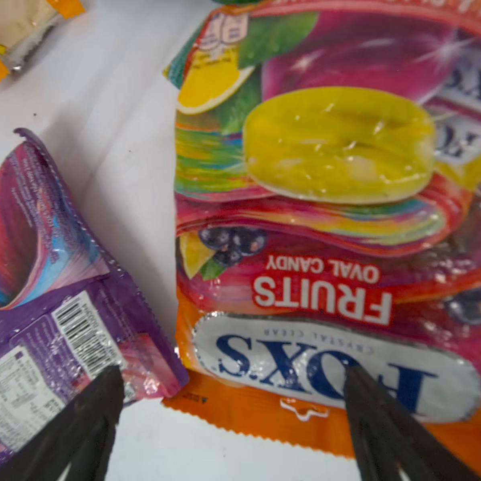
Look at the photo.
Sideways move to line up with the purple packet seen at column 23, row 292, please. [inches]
left: 4 in
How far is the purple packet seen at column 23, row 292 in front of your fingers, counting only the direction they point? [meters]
0.04 m
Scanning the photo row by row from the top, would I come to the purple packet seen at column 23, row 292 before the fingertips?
yes
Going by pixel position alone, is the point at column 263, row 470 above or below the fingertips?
below
